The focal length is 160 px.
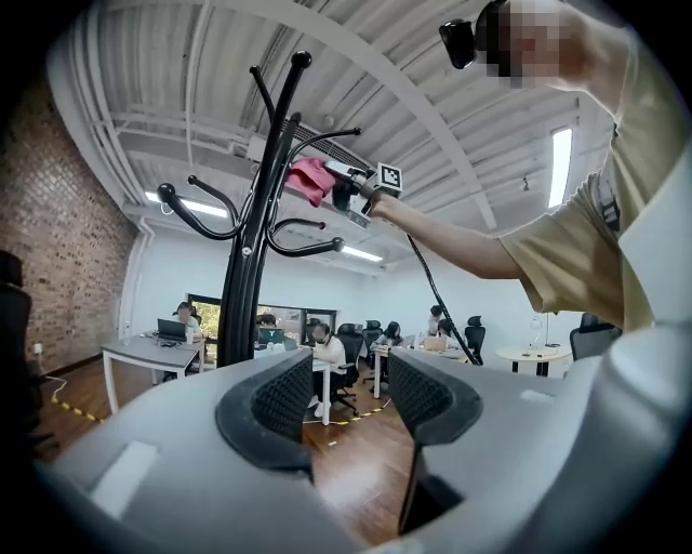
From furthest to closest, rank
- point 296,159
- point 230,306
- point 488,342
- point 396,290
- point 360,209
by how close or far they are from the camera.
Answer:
point 396,290 → point 488,342 → point 296,159 → point 360,209 → point 230,306

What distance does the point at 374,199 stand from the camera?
0.356 m

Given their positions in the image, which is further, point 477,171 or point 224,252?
point 224,252

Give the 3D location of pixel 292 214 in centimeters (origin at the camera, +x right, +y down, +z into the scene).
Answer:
(-99.9, -104.4, 275.0)

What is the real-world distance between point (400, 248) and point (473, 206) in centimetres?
192.7

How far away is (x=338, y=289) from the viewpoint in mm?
4206

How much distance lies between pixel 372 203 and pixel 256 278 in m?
0.292

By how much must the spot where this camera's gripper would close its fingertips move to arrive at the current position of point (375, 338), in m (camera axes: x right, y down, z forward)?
(0.486, 1.118, 2.672)

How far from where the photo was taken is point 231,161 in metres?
1.438

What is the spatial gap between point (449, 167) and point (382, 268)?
2.944m

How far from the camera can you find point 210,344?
2.516 metres

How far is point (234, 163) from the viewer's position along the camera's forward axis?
1.453 meters

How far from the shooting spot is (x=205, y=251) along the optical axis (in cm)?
248.1

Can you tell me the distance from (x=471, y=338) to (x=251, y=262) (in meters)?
3.011

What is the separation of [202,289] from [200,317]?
1.785ft

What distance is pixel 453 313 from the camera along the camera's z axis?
2.592m

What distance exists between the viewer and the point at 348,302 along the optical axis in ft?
14.296

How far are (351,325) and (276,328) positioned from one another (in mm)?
1052

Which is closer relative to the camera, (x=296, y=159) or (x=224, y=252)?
(x=296, y=159)

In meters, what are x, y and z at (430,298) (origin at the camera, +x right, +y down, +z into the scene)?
(1.644, 0.503, 3.020)

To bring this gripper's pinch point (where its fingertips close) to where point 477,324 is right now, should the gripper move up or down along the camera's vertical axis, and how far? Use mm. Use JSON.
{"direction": "down", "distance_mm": 768}

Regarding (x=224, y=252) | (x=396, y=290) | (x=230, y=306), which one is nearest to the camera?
(x=230, y=306)

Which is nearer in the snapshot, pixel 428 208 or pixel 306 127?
pixel 306 127

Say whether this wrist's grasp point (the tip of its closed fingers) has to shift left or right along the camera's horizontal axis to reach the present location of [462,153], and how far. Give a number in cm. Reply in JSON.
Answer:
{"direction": "right", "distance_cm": 106.2}

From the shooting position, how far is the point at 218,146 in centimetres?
103.8

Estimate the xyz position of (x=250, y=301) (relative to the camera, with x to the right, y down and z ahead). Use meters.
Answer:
(-0.126, 0.037, 0.190)

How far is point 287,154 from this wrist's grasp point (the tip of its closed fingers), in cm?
35.4
